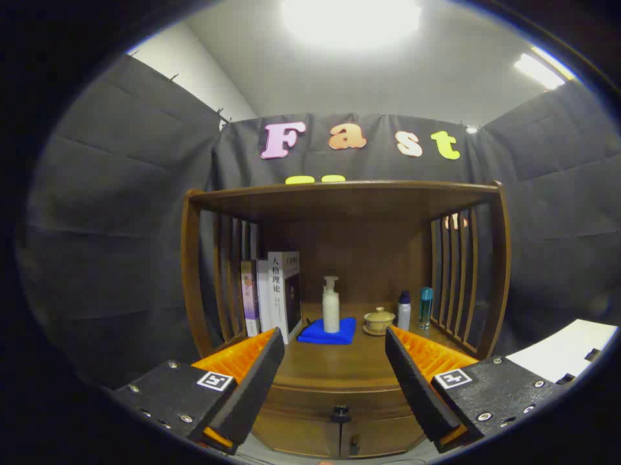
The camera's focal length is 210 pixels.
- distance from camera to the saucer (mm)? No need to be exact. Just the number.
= 473
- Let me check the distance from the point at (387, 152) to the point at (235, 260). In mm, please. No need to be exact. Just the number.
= 1105
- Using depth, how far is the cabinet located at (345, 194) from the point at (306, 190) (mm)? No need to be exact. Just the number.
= 61
